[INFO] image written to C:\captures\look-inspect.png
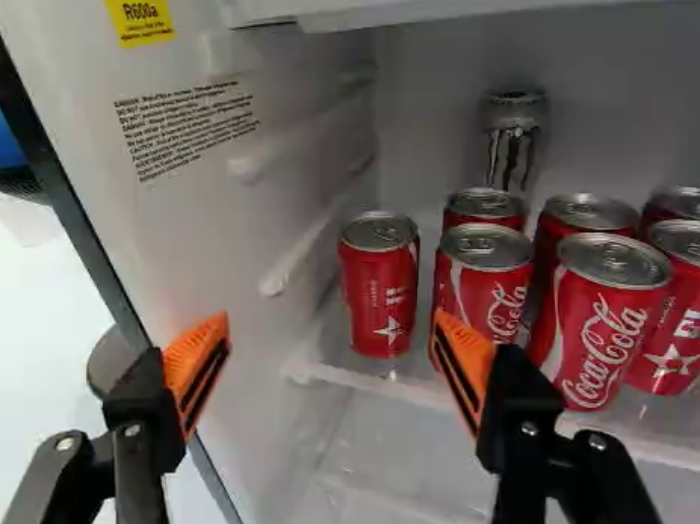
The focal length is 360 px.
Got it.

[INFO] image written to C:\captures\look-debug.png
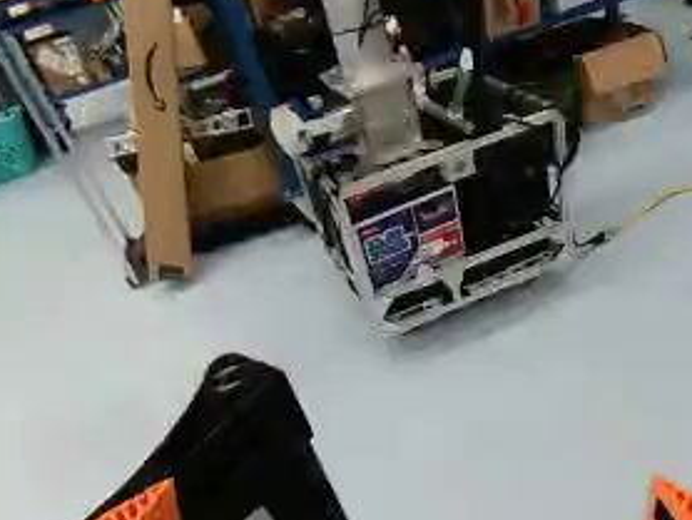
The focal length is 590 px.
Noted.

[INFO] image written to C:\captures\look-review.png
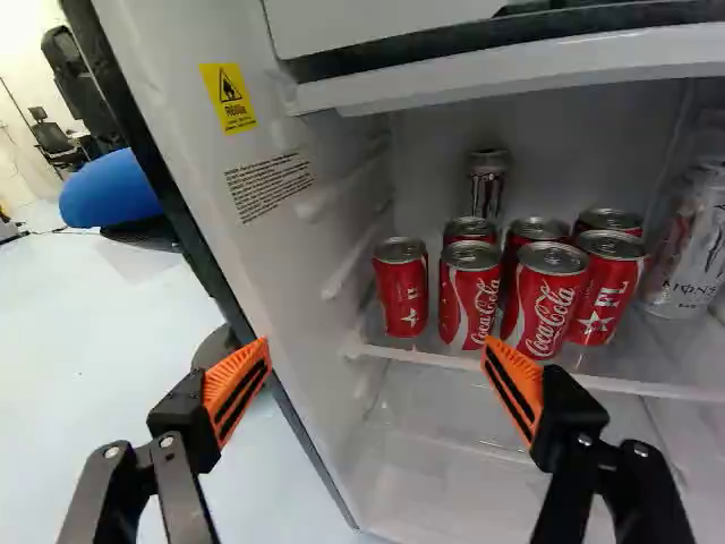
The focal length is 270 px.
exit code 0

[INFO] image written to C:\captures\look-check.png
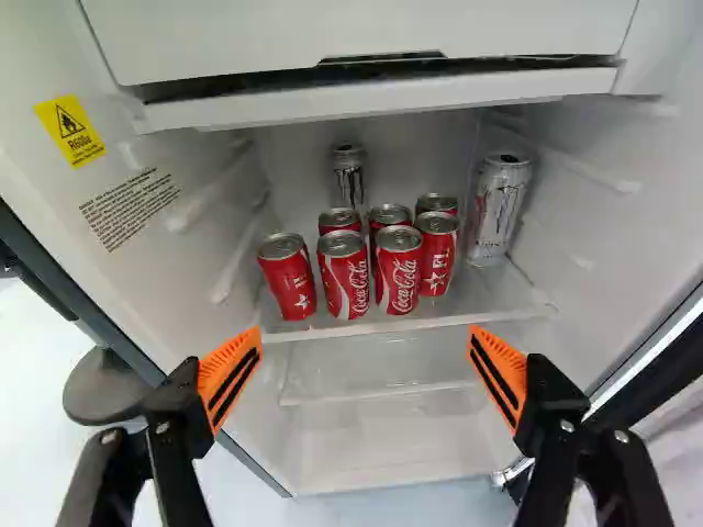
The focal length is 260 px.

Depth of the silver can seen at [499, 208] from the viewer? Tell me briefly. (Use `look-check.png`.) Depth: 33.6 cm.
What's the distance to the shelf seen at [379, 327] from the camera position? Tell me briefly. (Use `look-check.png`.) 33.0 cm from the camera.
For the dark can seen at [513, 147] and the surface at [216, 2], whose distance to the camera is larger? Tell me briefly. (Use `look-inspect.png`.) Probably the dark can seen at [513, 147].
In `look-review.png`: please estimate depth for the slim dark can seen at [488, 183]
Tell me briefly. It's about 35.5 cm away.
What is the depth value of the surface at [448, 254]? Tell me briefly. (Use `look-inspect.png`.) Its depth is about 22.1 cm.
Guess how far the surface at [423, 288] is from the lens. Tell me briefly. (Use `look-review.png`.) Roughly 27.5 cm from the viewpoint.
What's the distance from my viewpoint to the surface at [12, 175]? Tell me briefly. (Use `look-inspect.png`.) I'd estimate 40.5 cm.
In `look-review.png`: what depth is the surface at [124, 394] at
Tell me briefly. The surface at [124, 394] sits about 75.8 cm away.
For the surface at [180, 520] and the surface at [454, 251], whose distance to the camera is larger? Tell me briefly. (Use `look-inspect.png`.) Looks like the surface at [180, 520].
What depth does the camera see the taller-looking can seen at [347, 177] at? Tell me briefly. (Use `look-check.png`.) Somewhere near 40.5 cm.
